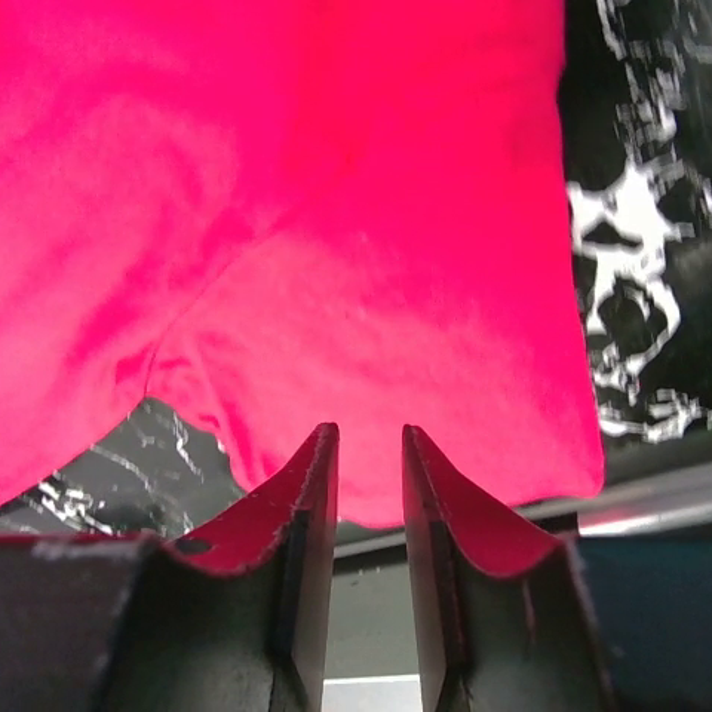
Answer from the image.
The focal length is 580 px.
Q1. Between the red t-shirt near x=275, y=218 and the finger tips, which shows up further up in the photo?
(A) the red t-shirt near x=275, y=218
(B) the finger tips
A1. A

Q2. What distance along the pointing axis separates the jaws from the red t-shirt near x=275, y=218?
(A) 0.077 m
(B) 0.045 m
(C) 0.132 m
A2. A

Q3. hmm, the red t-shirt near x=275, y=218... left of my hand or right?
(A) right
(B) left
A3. B

